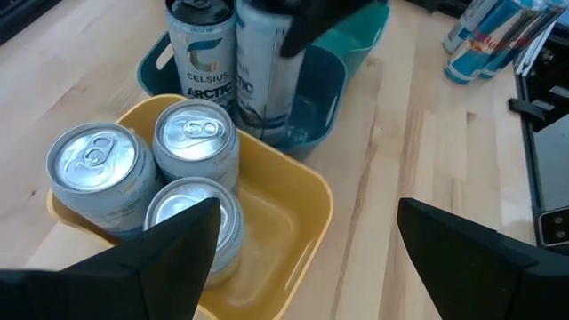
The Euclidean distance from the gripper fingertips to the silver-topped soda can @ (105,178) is 148 millimetres.
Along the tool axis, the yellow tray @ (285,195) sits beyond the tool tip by 174 millimetres.
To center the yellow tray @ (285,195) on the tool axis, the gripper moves 12 millimetres to the left and 78 millimetres down.
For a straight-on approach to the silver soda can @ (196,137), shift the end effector 76 millimetres to the left and 1 millimetre up.
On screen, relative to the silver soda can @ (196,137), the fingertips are lower.
